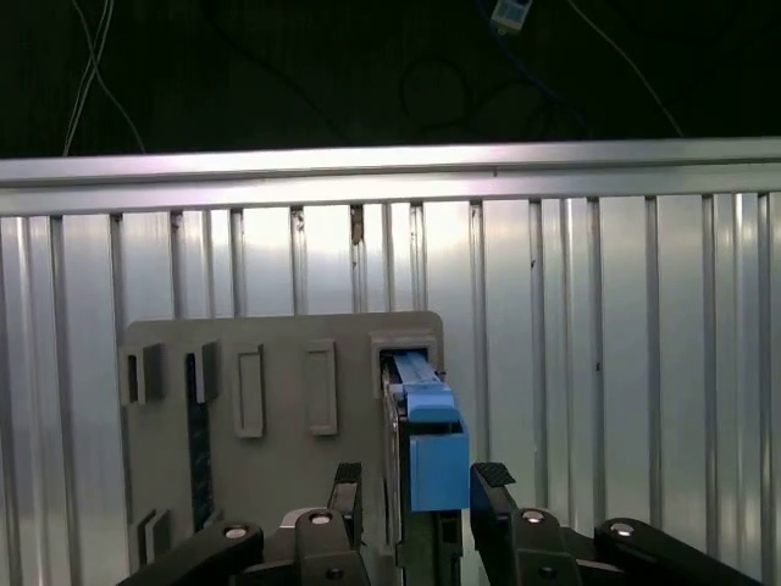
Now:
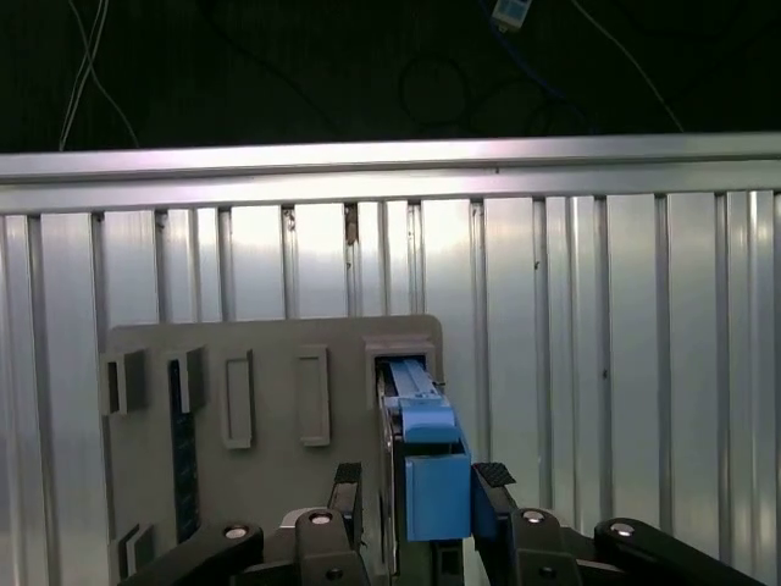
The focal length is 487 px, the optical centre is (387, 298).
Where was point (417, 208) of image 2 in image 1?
[419, 209]
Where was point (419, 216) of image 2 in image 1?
[421, 217]
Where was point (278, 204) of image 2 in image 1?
[288, 206]
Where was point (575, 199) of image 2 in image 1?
[569, 201]
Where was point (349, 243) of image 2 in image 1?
[355, 243]
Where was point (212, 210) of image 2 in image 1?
[225, 212]
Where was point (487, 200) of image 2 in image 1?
[486, 202]
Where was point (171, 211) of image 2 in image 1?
[185, 213]
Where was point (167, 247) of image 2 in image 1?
[182, 247]
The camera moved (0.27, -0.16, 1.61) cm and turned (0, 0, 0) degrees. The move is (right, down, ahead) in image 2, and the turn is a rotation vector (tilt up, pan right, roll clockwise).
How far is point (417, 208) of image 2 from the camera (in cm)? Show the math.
In image 1: (419, 209)
Lens distortion: small
With the camera's turn undone = (419, 209) rotated by (0, 0, 0) degrees = (419, 209)
Disparity in x = 419 − 417 = 2 px, too small to triangulate
Depth ≈ 30.9 cm
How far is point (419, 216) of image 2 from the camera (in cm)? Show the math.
In image 1: (421, 217)
Lens distortion: small
With the camera's turn undone = (421, 217) rotated by (0, 0, 0) degrees = (421, 217)
Disparity in x = 421 − 419 = 2 px, too small to triangulate
Depth ≈ 30.8 cm
